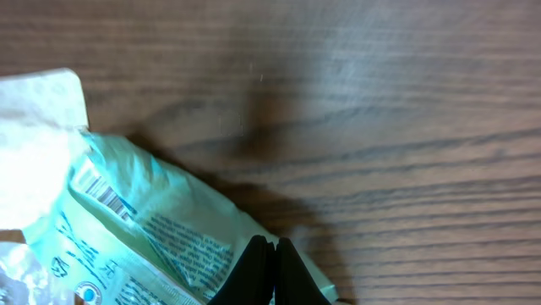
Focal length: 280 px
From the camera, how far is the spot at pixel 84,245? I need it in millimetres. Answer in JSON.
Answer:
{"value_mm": 112}
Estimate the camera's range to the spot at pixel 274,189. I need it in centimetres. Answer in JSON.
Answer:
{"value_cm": 13.2}
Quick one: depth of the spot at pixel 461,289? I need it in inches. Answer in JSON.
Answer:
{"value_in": 5.3}
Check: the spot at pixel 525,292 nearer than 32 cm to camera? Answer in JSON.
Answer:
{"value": true}
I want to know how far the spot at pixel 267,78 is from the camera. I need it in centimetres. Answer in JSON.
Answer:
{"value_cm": 12.4}
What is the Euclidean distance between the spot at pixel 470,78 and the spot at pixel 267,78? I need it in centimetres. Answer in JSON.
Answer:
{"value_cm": 8.9}
